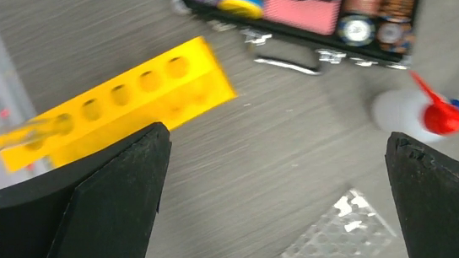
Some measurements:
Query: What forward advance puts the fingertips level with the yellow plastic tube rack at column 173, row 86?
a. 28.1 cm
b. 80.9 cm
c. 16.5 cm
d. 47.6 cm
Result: c. 16.5 cm
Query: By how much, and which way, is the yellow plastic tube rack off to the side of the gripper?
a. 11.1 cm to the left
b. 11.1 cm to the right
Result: a. 11.1 cm to the left
